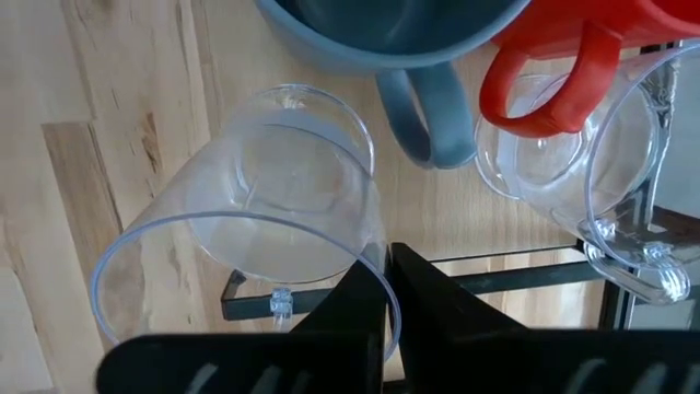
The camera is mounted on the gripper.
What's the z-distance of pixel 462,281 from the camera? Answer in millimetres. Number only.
172
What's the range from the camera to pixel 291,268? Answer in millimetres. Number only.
144
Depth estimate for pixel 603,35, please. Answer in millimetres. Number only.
104
